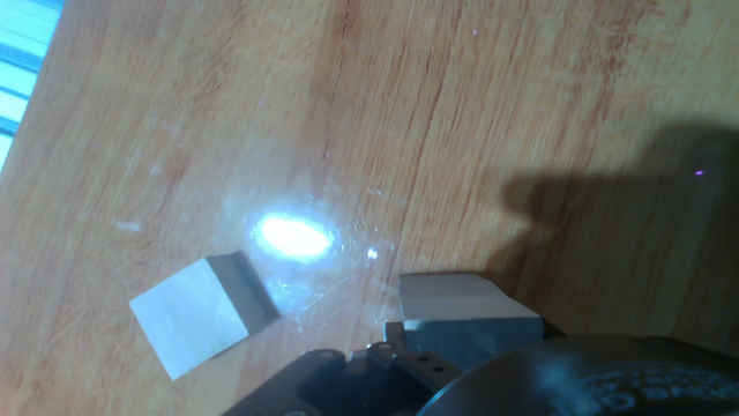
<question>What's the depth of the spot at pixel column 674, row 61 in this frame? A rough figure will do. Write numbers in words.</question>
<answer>Thirty-three centimetres.</answer>
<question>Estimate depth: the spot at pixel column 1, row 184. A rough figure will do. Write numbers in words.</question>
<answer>Thirty-four centimetres.</answer>
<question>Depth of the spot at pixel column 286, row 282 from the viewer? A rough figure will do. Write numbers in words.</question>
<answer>Thirty-four centimetres.</answer>
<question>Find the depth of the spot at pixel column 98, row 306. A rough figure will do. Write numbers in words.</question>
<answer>Thirty-four centimetres.</answer>
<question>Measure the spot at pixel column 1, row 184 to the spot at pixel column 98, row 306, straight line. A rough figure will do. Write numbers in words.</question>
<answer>Ten centimetres.</answer>
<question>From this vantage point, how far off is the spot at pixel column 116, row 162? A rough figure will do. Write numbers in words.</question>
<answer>Thirty-four centimetres.</answer>
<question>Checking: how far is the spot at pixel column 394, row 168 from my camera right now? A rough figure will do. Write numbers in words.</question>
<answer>Thirty-four centimetres.</answer>
